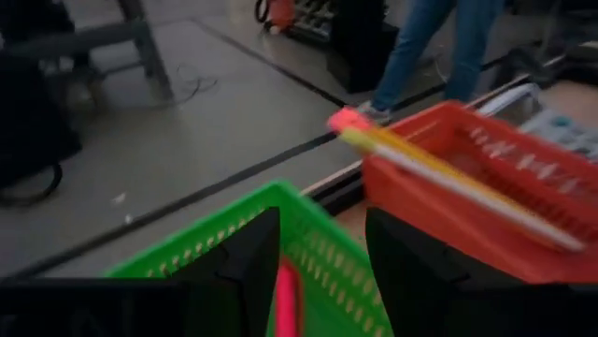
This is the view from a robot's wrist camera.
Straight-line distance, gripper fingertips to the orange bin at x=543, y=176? 19.4 cm
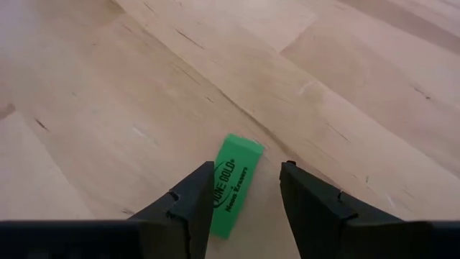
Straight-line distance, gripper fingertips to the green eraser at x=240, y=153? 1.0 cm
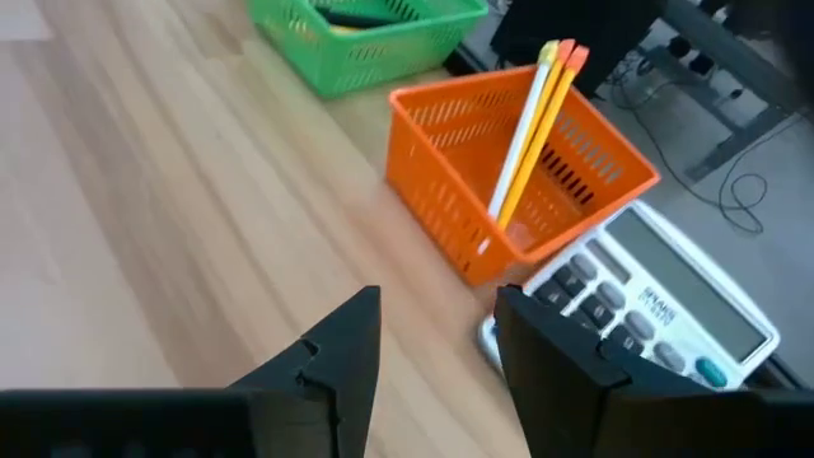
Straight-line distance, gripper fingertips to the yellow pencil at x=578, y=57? 24.7 cm
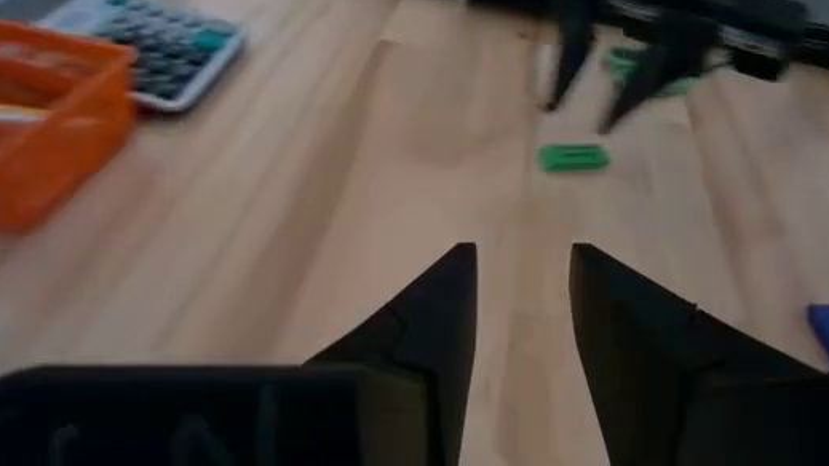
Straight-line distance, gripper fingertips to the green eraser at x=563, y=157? 27.1 cm
